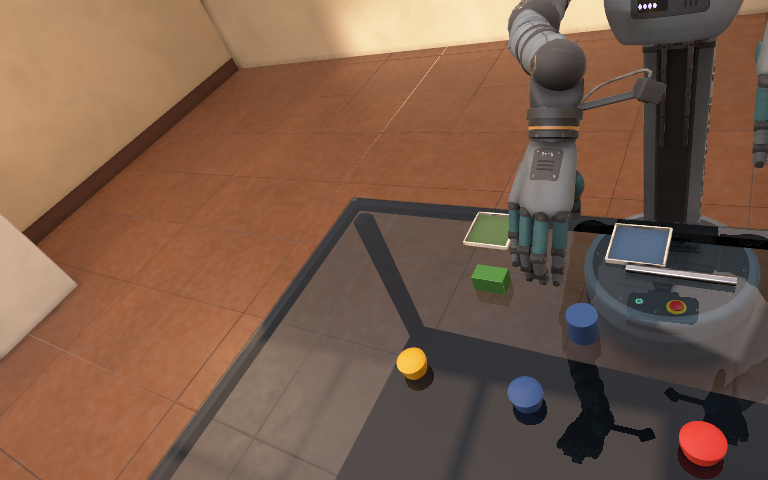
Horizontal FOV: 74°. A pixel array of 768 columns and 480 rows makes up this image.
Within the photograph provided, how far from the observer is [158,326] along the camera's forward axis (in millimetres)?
2402

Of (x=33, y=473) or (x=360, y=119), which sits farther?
(x=360, y=119)

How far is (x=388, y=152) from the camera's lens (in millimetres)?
2832

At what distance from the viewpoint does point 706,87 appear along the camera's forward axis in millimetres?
1142

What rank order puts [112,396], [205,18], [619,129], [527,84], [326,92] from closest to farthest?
[112,396] → [619,129] → [527,84] → [326,92] → [205,18]

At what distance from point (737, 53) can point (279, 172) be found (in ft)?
8.01

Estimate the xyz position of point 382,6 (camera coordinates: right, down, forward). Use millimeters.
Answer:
(-10, -1631, 3581)

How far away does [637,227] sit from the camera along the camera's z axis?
3.138 ft

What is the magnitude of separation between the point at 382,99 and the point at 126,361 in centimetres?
211.3

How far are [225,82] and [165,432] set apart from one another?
345.3cm

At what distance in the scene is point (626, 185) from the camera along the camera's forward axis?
6.754ft

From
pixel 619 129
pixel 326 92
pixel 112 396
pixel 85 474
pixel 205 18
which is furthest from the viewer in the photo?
pixel 205 18

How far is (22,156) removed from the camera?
335.4 centimetres

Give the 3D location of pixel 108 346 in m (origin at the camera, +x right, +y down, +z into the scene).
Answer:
(-1.300, 0.502, 2.419)

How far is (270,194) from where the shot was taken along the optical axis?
2.93 meters

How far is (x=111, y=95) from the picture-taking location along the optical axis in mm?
3788

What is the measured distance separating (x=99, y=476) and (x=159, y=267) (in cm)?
114.8

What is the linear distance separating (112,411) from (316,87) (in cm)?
258.8

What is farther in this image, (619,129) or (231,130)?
(231,130)

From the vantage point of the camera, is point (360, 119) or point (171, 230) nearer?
point (171, 230)

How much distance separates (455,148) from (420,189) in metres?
0.33

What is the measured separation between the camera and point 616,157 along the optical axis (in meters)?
2.20

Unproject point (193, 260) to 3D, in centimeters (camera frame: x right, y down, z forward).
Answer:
(-100.4, 10.8, 270.3)
